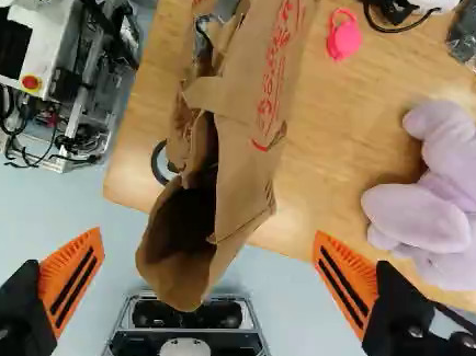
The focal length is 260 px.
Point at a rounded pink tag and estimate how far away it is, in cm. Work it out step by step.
Position in the image: (343, 33)
Edge pixels: (327, 34), (361, 34)
Apparent span = 361 − 327 = 34 px
True span ≈ 5.4 cm
Distance = focal length × true span / apparent span = 260 × 5.4 / 34 = 41.3 cm
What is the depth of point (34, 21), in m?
0.59
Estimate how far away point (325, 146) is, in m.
0.48
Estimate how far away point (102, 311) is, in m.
1.22
